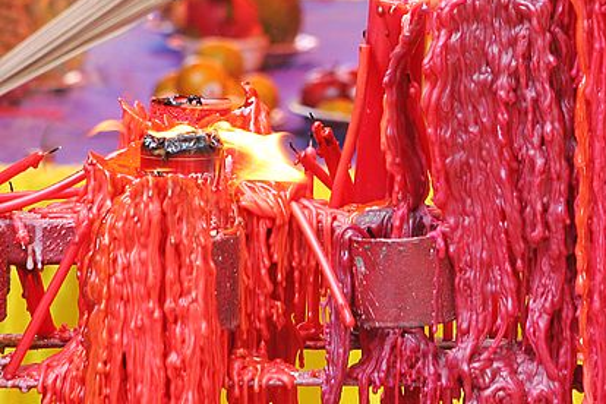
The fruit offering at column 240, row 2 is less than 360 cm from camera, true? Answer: yes
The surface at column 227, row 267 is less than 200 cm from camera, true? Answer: yes
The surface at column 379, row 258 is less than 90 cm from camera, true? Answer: no
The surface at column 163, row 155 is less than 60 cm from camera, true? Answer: no
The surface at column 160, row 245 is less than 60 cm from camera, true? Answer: no
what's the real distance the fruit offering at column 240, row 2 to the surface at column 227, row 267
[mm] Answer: 1197
